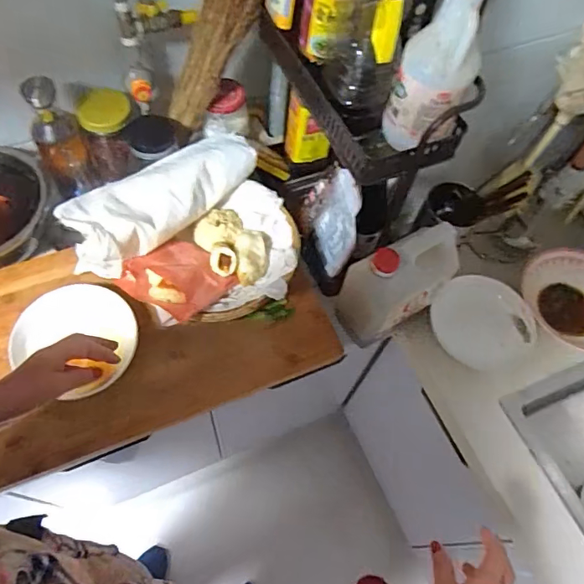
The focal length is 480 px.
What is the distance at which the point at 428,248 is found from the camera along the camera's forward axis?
0.720 metres

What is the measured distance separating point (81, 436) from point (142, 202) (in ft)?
1.201

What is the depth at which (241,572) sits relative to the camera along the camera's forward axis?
1308 millimetres

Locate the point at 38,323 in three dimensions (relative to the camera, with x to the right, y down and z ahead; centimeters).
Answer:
(-40.8, 5.1, 75.7)

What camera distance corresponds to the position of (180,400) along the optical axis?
2.415ft

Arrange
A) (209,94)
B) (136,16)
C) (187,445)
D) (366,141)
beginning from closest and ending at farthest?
(366,141) → (136,16) → (209,94) → (187,445)

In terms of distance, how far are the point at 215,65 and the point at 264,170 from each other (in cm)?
22.0

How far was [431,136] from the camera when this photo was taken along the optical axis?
0.625 m

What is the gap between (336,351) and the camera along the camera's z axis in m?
0.795

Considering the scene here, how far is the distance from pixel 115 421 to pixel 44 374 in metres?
0.214

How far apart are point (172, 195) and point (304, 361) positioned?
334mm

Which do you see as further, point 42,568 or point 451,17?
point 451,17

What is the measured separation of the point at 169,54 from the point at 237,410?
100.4 cm

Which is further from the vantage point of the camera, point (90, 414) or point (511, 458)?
point (511, 458)

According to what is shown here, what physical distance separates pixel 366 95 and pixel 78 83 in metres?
0.544

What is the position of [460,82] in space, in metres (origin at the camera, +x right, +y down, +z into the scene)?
(0.189, -0.235, 0.562)

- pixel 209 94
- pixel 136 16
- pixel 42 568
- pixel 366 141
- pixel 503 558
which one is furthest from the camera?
pixel 209 94

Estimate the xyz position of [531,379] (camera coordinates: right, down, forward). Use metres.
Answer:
(0.411, 0.152, 0.846)

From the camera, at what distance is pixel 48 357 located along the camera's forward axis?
1.756 ft

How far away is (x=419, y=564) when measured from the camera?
131.9 cm

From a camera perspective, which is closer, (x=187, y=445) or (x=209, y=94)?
(x=209, y=94)

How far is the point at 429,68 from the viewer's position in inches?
22.12

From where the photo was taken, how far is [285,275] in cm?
75.7
